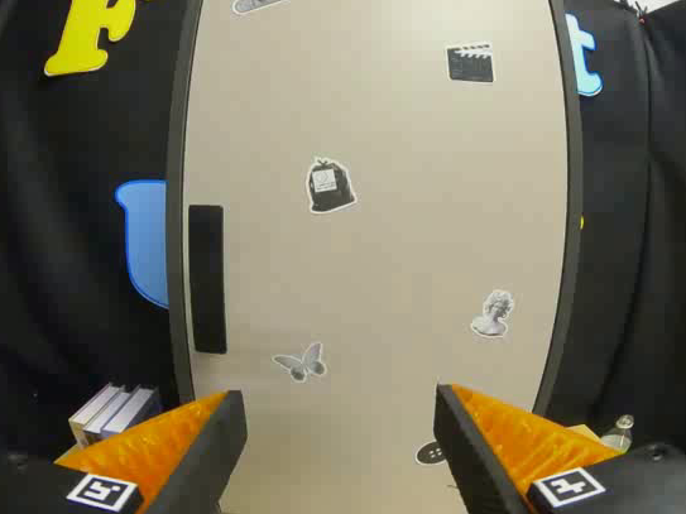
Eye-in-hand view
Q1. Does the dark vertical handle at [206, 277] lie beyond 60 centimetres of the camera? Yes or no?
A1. no

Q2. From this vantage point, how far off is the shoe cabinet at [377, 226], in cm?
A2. About 36.4 centimetres from the camera.

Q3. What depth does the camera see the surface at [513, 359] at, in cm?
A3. I'd say 38.8 centimetres.

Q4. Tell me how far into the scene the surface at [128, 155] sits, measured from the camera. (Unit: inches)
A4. About 30.4 inches.

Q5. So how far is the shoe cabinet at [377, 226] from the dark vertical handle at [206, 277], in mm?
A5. I'd say 166 millimetres.

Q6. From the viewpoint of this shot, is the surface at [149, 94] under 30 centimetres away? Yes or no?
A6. no

